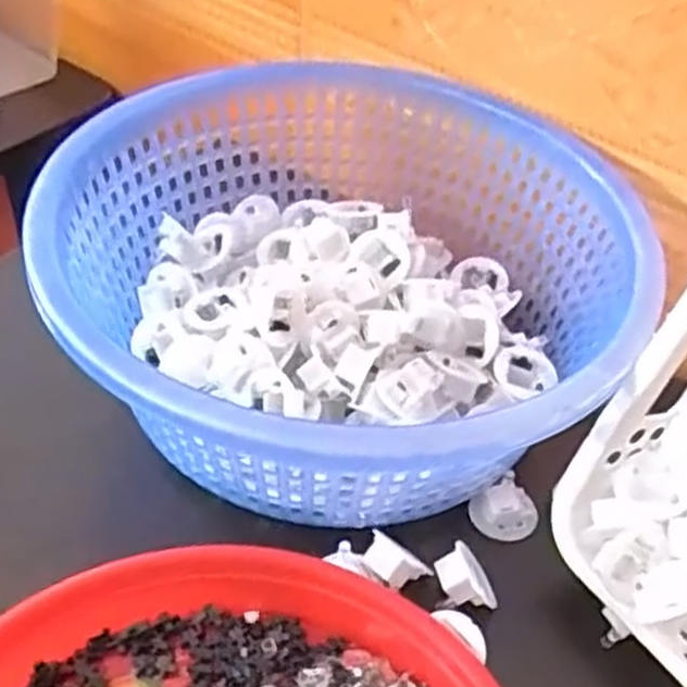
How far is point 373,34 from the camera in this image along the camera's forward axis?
20.99 inches

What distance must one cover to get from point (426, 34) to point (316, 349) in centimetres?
20.2

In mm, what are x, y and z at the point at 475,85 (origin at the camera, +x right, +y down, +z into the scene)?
(74, -140, 511)

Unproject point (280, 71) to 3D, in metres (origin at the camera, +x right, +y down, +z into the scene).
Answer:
(-0.033, -0.144, 0.502)

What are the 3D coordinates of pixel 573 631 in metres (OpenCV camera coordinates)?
(0.114, 0.142, 0.412)

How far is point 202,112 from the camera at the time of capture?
0.489 m

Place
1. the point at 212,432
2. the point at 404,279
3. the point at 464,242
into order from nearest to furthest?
the point at 212,432
the point at 404,279
the point at 464,242

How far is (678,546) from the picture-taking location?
34.9cm

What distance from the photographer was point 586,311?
1.508ft

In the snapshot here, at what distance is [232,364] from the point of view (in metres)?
0.416

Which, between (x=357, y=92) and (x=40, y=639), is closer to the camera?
(x=40, y=639)

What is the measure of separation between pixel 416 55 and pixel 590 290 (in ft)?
0.572

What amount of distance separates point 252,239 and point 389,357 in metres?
0.126

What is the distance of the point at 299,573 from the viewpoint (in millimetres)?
356

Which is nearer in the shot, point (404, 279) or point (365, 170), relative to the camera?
point (404, 279)

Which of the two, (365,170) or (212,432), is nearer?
(212,432)

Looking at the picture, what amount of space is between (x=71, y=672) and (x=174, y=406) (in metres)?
0.122

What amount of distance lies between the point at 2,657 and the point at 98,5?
0.498 metres

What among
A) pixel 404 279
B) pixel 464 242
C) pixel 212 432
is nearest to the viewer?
pixel 212 432

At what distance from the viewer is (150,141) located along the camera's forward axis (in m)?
0.472

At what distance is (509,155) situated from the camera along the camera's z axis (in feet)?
1.617

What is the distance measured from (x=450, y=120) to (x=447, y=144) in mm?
13

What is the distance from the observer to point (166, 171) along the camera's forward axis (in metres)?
0.487
